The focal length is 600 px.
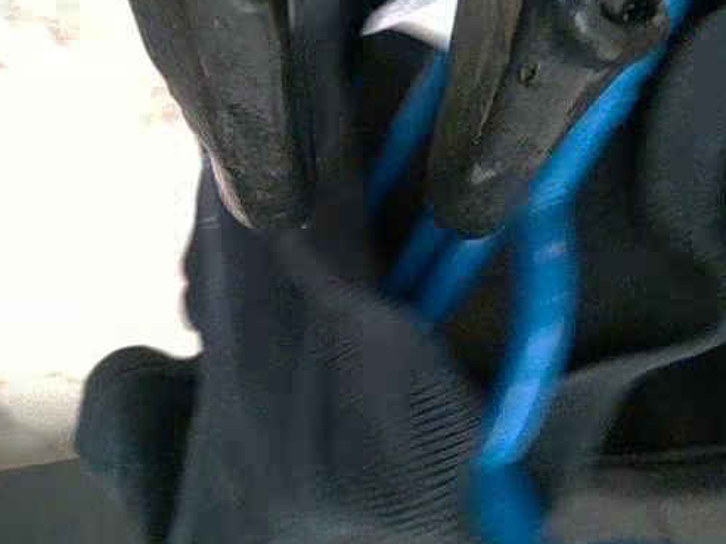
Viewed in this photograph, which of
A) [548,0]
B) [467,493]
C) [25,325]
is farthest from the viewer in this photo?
[25,325]

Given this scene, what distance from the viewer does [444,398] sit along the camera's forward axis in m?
0.082

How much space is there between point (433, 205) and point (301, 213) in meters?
0.019

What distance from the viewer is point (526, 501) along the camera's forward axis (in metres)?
0.078

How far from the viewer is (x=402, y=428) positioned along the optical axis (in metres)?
0.084

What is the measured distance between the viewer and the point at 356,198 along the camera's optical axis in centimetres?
10.4

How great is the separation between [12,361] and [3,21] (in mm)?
507

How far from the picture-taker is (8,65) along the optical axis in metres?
0.870

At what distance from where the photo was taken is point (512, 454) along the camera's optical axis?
3.20 inches

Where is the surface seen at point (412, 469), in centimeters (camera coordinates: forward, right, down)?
(8.2, 0.7, 2.6)

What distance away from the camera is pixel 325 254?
0.099m

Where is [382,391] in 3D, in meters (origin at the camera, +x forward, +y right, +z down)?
(0.086, 0.003, 0.017)

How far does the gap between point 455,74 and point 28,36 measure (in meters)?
0.962

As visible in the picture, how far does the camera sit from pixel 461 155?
0.075m

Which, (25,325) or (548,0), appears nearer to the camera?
(548,0)

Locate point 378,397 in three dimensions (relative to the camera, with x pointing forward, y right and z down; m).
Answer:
(0.087, 0.002, 0.018)

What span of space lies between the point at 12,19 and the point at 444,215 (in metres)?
0.949

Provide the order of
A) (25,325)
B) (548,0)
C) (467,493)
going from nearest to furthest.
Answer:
(548,0)
(467,493)
(25,325)

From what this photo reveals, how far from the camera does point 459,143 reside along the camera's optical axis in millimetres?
74

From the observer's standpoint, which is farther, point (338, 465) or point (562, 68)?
point (338, 465)
